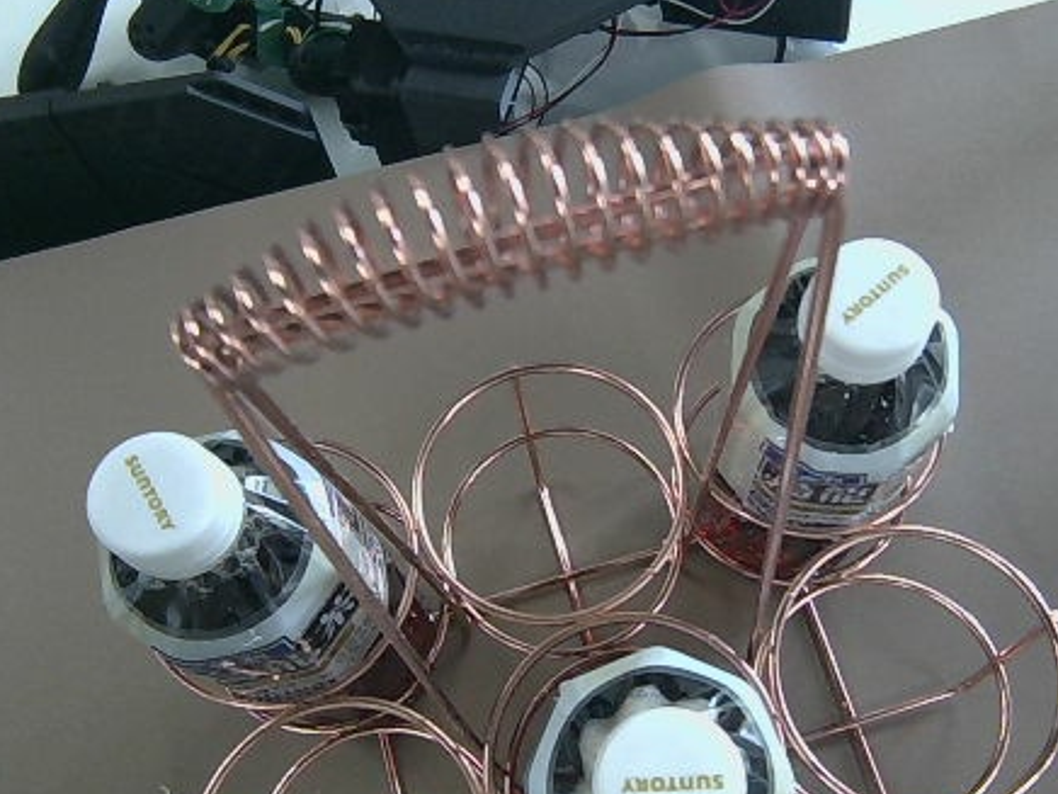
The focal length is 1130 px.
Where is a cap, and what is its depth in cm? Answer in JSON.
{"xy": [163, 501], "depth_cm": 24.8}
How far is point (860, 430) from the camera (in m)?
0.29
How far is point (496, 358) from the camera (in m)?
0.50
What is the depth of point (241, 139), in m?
0.53
